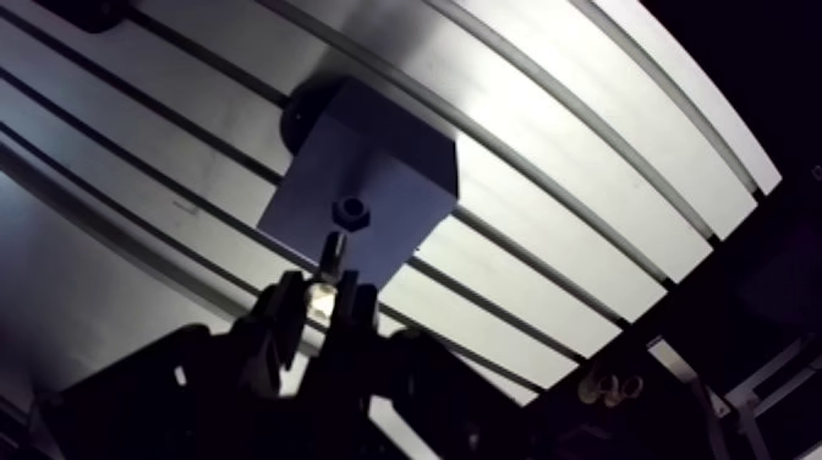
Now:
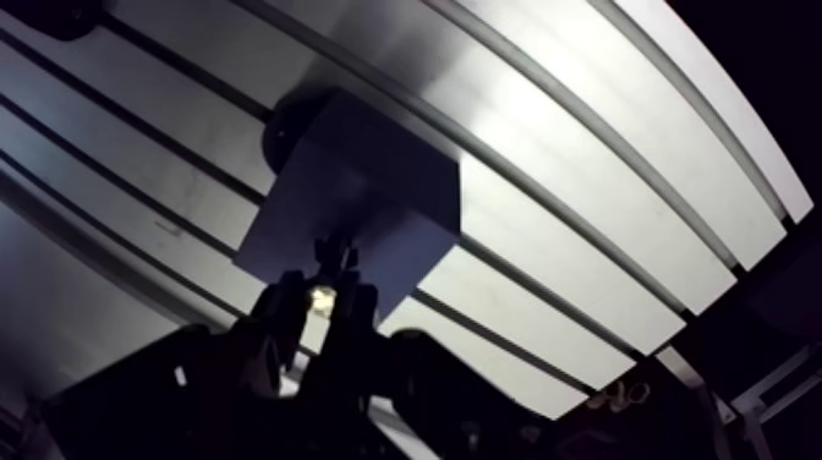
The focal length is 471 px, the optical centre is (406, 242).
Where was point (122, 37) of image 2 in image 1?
[149, 30]
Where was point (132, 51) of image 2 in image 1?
[158, 43]
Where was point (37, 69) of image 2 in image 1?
[63, 59]
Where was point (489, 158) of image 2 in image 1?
[481, 137]
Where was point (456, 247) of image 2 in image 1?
[451, 218]
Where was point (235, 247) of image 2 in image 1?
[252, 225]
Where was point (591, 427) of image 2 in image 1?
[587, 422]
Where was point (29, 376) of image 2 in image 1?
[39, 364]
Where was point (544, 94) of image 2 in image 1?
[529, 79]
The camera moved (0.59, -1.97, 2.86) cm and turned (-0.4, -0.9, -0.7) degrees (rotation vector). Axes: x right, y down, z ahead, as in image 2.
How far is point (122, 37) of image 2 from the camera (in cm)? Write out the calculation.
Same point in image 1: (149, 30)
Lens distortion: too large to triangulate
Estimated depth ~ 21.5 cm
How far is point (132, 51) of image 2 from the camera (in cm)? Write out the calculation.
Same point in image 1: (158, 43)
Lens distortion: too large to triangulate
Estimated depth ~ 21.9 cm
